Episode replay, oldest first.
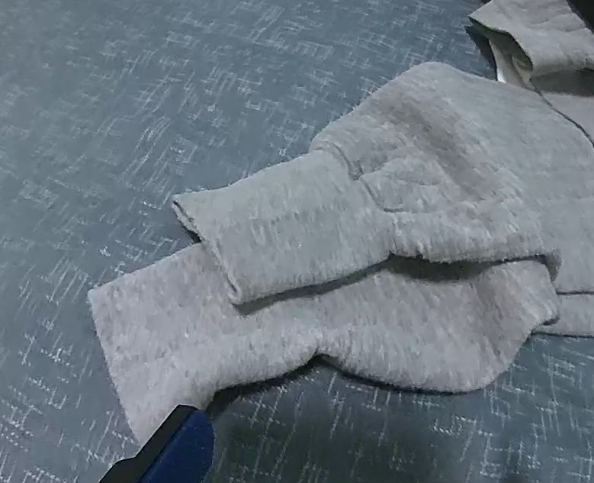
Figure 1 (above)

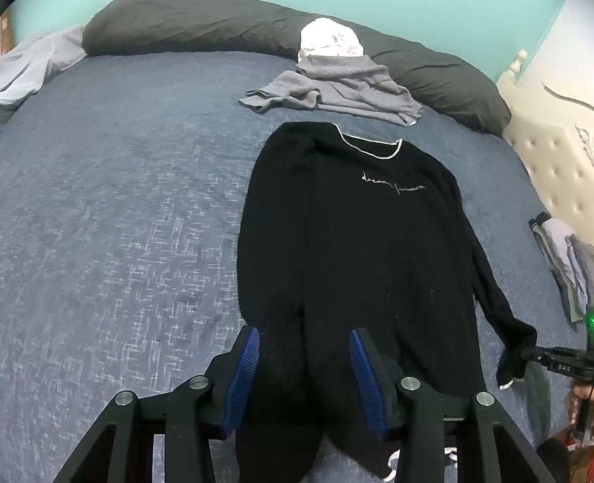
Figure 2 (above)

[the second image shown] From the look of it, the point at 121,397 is 0.059 metres from the camera.
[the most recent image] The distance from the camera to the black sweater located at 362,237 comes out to 0.326 metres.
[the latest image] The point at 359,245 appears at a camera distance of 0.314 metres.
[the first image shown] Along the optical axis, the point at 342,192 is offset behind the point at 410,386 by 0.039 metres.
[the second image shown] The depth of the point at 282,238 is 0.309 metres.
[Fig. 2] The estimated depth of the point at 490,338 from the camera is 0.338 metres.
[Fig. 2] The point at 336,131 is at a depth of 0.483 metres.
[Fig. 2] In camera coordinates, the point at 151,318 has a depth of 0.229 metres.
